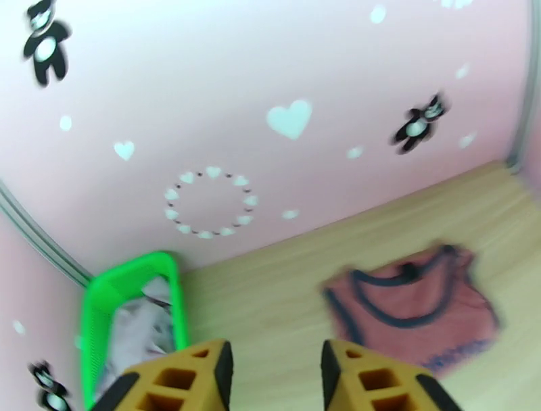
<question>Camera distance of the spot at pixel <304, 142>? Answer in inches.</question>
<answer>Its depth is about 17.7 inches.</answer>
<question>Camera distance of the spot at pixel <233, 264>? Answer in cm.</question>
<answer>Roughly 58.9 centimeters.</answer>
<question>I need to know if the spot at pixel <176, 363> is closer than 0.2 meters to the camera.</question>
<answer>Yes</answer>
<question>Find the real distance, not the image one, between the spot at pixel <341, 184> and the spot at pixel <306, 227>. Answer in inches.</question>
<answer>Estimated: 4.8 inches.</answer>
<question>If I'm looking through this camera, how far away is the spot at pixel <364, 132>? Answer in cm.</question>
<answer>About 45.9 centimeters.</answer>
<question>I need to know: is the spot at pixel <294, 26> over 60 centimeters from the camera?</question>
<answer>No</answer>
